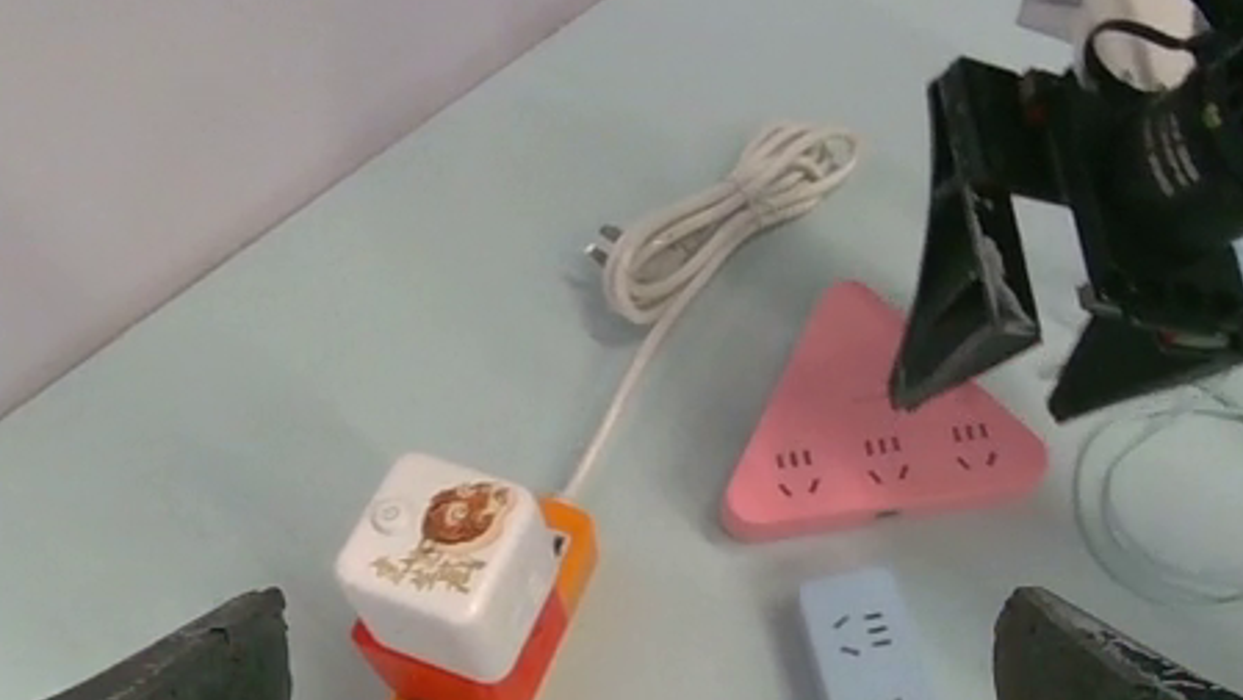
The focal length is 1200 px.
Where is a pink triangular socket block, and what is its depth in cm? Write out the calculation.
Pixel: (854, 463)
Opposite edges: (770, 397), (988, 505)
Size in the image = sqrt((988 - 770)^2 + (505 - 397)^2) = 243 px
True size: about 11.1 cm
Depth = focal length * true size / size in the image = 1200 * 11.1 / 243 = 54.8 cm
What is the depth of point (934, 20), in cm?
74.7
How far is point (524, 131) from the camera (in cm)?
70.8
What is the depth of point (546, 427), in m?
0.604
